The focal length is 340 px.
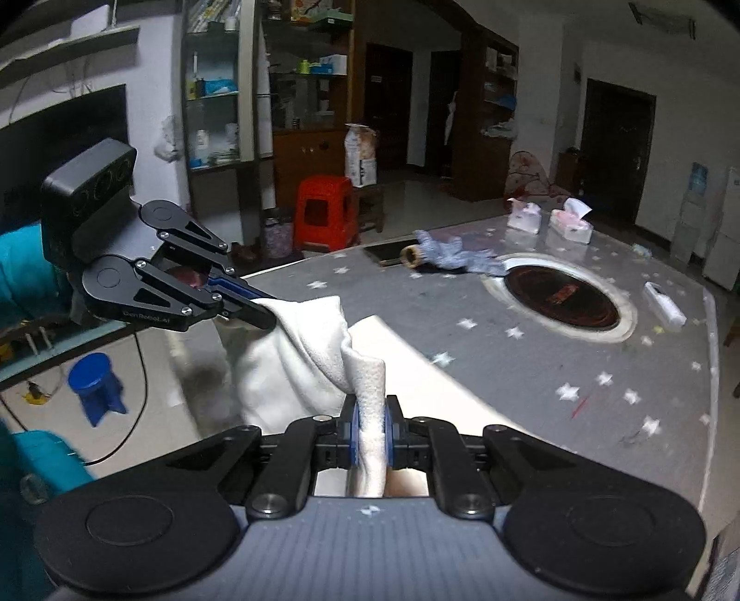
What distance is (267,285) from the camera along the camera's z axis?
1.726 ft

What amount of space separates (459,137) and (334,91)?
76.94 inches

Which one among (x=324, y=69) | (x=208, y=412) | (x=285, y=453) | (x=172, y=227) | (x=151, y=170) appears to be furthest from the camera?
(x=324, y=69)

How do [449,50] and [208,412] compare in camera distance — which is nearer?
[208,412]

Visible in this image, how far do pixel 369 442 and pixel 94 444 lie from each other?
1.337 meters

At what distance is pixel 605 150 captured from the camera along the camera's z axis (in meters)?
3.442

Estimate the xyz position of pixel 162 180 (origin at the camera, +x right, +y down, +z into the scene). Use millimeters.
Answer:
(-1208, -809, 1625)

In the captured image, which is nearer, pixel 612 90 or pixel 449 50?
pixel 612 90

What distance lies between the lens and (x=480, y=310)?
1.607 feet

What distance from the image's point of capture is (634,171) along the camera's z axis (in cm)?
326.1

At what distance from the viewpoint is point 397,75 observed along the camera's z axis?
13.708 feet

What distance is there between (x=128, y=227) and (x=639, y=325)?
0.720 meters

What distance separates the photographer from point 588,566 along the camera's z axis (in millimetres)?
33

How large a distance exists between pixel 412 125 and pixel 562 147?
2.244 metres

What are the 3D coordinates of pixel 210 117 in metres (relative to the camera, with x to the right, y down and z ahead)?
(-0.816, -1.038, 1.407)

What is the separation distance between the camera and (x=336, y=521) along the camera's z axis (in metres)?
0.052

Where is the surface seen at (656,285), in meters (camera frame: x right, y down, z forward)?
(0.682, -0.081, 0.605)

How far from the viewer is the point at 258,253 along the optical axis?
6.656ft

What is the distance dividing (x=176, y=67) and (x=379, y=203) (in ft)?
5.933

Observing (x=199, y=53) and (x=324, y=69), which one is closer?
(x=199, y=53)

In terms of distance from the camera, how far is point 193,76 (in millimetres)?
1229

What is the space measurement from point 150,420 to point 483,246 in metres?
1.224

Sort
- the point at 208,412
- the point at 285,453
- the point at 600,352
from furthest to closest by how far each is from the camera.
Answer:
the point at 600,352, the point at 208,412, the point at 285,453
